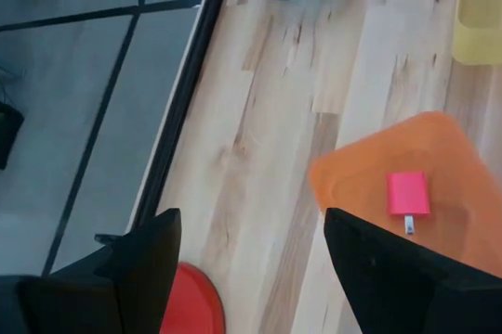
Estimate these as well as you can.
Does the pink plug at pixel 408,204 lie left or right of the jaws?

right

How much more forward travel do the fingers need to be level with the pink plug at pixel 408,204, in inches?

approximately 5.8 in

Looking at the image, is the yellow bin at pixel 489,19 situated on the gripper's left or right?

right

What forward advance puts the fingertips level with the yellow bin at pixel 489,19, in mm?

approximately 249 mm

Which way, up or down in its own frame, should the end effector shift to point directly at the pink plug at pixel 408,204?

down

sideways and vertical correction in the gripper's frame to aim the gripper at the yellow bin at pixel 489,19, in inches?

10.2 in right / 3.8 in up

